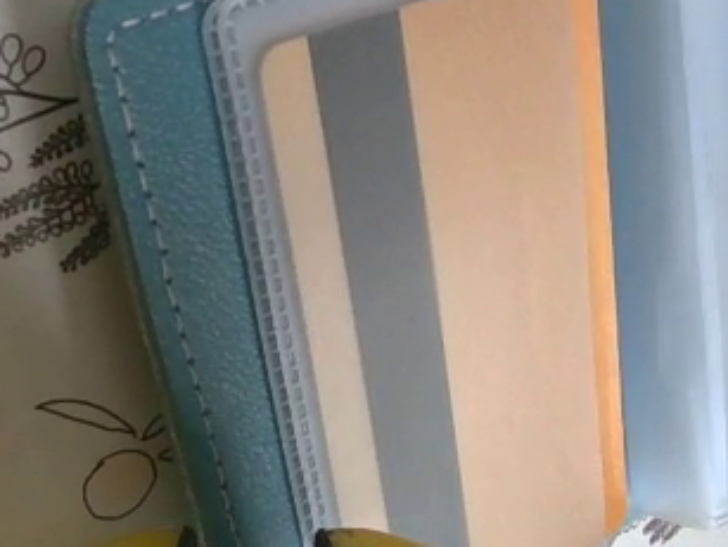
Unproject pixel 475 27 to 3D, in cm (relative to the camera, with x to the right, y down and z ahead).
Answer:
(1.2, -2.7, 10.3)

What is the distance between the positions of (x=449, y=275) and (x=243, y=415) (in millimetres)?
30

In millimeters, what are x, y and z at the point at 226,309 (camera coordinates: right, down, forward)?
(-14, 3, 90)

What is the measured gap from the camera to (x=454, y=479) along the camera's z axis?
0.116 meters

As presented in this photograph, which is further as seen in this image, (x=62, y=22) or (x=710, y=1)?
(x=710, y=1)

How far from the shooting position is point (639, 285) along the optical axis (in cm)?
13.9

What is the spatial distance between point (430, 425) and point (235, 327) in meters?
0.031

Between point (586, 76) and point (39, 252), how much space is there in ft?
0.232

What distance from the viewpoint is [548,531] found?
13.2 cm

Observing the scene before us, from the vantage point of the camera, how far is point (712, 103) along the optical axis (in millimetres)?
131

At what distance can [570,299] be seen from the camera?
0.409ft

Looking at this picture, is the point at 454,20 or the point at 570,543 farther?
the point at 570,543

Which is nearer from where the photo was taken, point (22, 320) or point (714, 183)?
point (22, 320)

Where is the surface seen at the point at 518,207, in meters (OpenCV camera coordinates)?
(0.018, -0.008, 0.114)

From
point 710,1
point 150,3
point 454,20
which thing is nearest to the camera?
point 150,3

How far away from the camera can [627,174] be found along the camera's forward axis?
0.435 ft

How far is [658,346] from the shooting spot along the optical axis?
0.143m

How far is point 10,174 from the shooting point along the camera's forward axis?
0.082m

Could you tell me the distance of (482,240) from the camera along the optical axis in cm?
11.1

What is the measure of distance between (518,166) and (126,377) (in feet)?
0.170

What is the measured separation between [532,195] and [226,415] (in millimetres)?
47

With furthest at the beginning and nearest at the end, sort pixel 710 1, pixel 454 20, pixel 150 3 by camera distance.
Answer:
pixel 710 1 → pixel 454 20 → pixel 150 3

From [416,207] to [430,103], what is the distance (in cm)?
1.1
